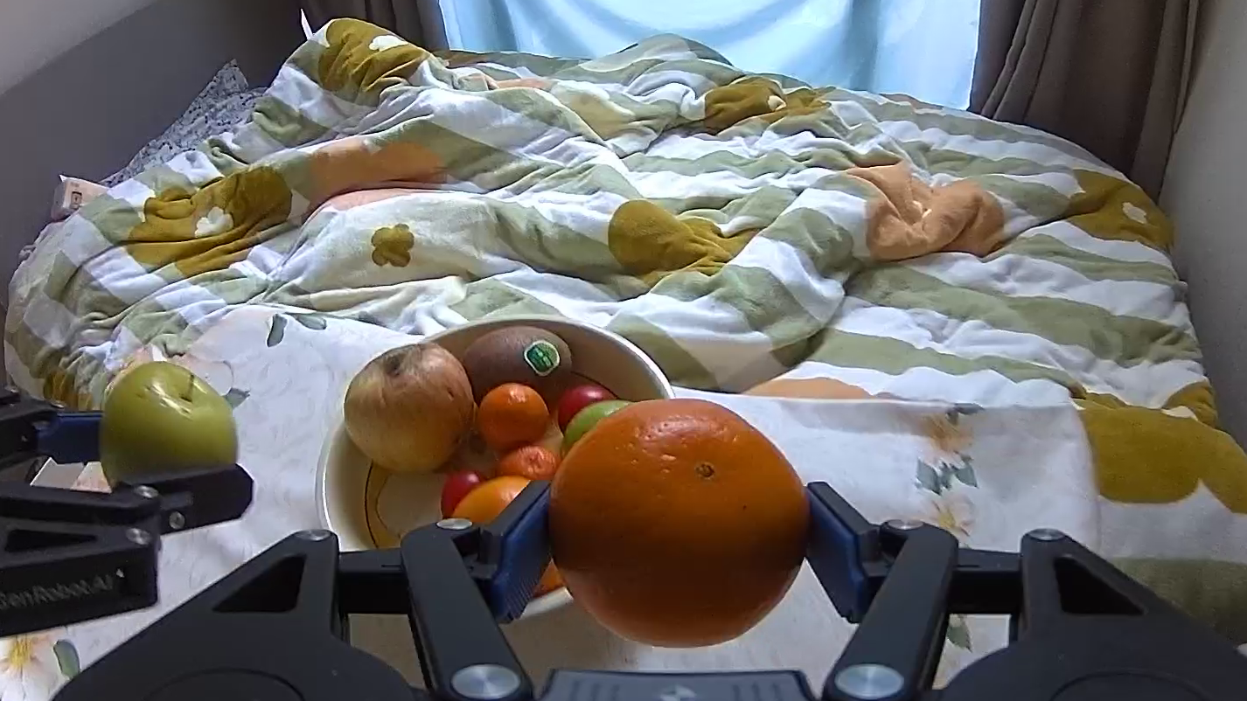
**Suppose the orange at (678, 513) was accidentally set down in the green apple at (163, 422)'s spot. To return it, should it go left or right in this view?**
Right.

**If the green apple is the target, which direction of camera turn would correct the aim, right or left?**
Left.

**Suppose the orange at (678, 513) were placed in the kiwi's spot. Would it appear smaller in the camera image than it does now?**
Yes.

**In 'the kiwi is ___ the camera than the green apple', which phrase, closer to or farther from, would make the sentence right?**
Farther from.

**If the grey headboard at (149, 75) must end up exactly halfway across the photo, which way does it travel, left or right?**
Right.

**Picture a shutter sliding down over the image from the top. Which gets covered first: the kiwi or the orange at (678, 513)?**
The kiwi.

